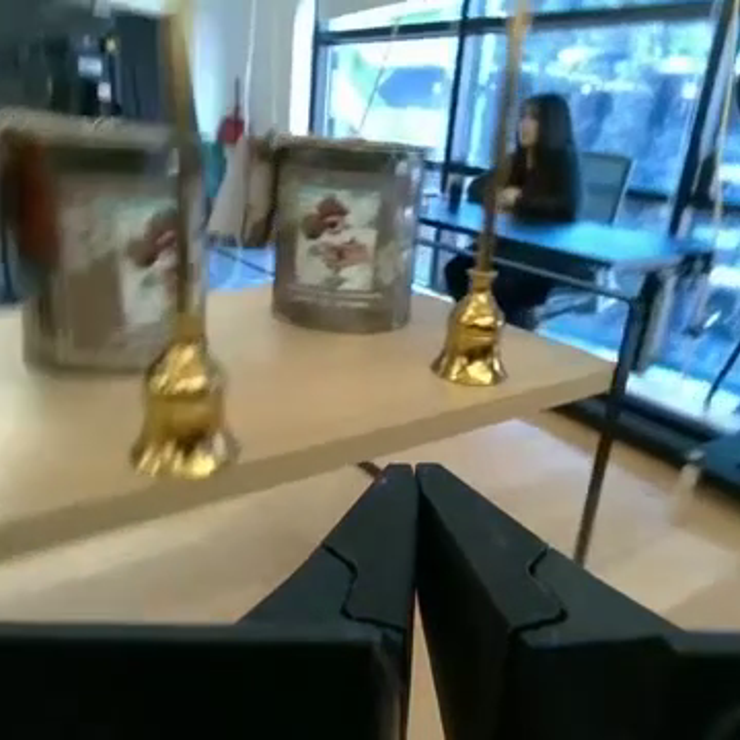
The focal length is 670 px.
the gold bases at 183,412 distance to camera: 20 cm.
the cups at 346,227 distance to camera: 32 cm.
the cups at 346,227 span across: 7 cm.
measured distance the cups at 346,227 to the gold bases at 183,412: 16 cm.
